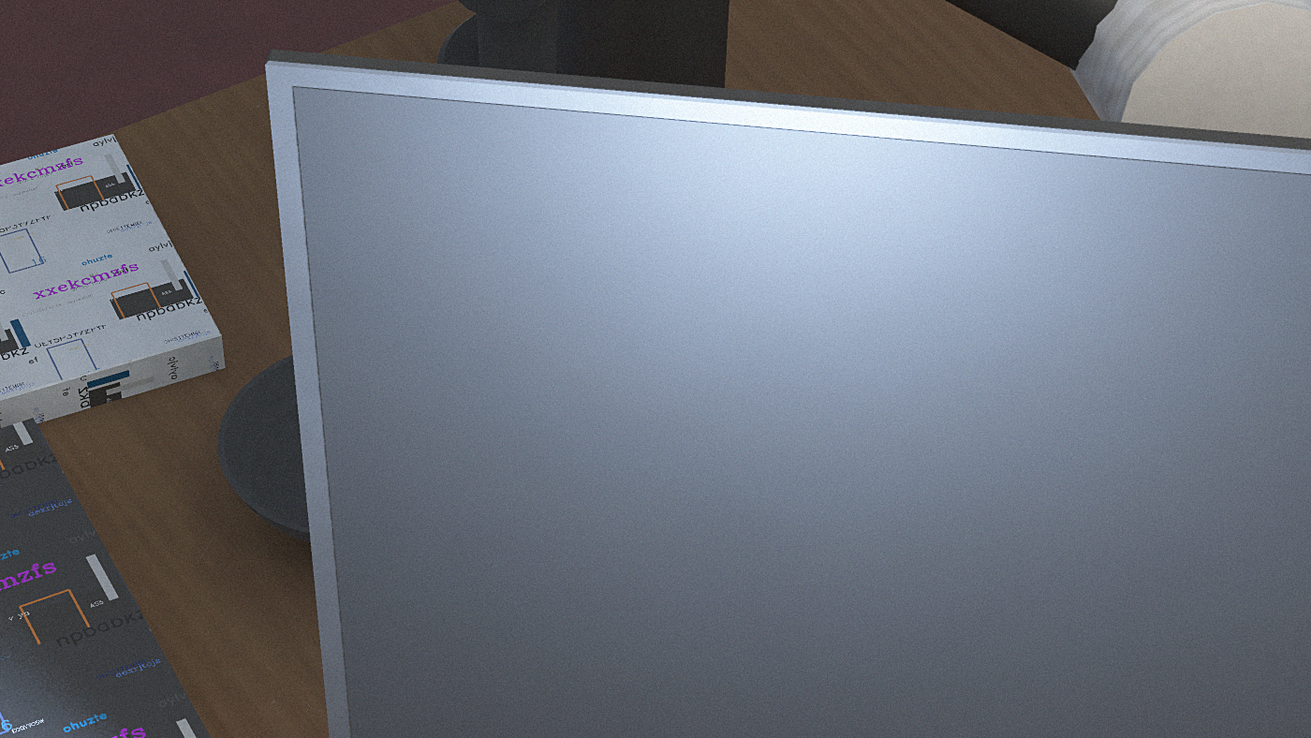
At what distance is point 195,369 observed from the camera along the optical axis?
1985 mm

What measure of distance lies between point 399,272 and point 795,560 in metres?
0.18

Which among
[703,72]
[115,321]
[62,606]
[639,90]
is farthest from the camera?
[115,321]

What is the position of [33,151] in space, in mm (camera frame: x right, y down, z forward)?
(-449, -157, 3048)

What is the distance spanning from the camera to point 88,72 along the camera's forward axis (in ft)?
10.21

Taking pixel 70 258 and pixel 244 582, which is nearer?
pixel 244 582

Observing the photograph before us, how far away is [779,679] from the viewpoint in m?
1.54

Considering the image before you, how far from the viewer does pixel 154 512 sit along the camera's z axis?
192.3 centimetres

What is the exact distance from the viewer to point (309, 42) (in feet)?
10.29

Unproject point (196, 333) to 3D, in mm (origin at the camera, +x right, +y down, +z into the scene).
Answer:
(-215, -16, 1978)

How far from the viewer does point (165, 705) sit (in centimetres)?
179.3

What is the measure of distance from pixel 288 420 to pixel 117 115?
1173 millimetres

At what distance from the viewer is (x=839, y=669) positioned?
153.6 cm

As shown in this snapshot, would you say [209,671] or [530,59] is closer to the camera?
[209,671]

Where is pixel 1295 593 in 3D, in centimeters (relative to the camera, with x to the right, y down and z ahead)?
(22.4, 7.8, 147.5)

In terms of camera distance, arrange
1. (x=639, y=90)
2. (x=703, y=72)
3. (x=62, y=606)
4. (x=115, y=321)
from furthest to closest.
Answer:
1. (x=115, y=321)
2. (x=62, y=606)
3. (x=703, y=72)
4. (x=639, y=90)

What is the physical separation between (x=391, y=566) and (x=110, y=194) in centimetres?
56.7

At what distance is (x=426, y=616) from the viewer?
5.087ft

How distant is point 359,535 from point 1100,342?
0.950 ft

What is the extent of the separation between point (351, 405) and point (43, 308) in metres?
0.54

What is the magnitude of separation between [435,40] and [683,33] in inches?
25.08

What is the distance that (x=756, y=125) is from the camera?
4.489 feet

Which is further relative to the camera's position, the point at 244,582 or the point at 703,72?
the point at 244,582
